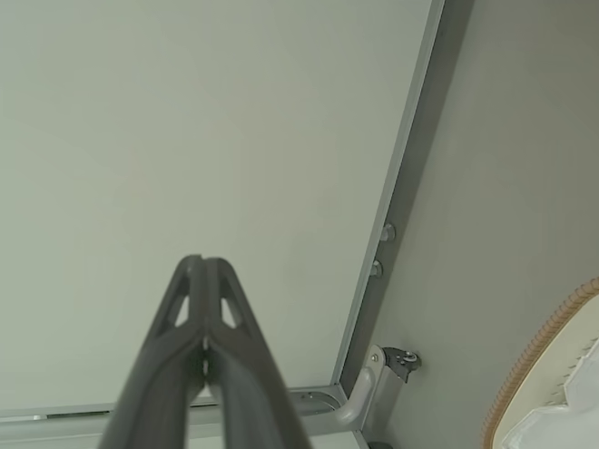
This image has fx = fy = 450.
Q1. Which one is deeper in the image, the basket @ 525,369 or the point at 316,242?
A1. the point at 316,242

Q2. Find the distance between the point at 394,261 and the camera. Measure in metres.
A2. 0.958 m

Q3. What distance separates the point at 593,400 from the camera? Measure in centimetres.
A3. 47.7 cm

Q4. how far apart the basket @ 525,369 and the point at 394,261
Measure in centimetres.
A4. 49.4 cm

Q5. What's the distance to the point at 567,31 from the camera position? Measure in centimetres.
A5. 59.6 cm

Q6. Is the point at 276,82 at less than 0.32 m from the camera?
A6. no

